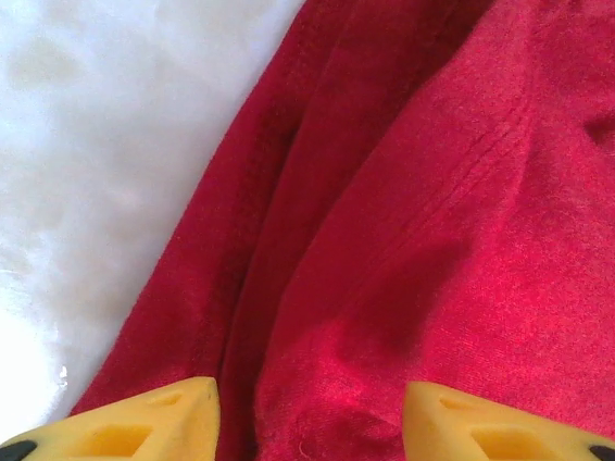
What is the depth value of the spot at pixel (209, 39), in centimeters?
~10.6 cm.
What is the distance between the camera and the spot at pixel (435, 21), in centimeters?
~11.2 cm.
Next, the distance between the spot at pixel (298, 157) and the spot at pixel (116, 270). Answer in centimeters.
~5.4 cm.
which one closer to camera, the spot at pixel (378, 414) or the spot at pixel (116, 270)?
The spot at pixel (116, 270).
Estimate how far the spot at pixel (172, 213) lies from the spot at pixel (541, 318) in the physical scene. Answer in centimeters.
~12.5 cm.
